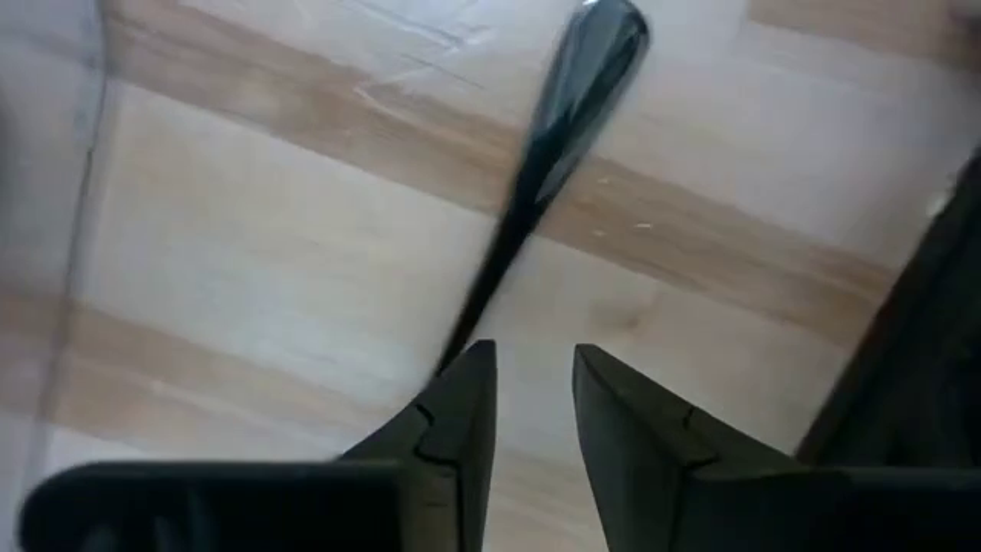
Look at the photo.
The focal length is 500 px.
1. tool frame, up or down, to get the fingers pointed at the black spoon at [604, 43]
It's up in the gripper's frame.
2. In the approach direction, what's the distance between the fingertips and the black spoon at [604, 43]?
Estimated 0.7 inches.
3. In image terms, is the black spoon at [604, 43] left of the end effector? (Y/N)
N
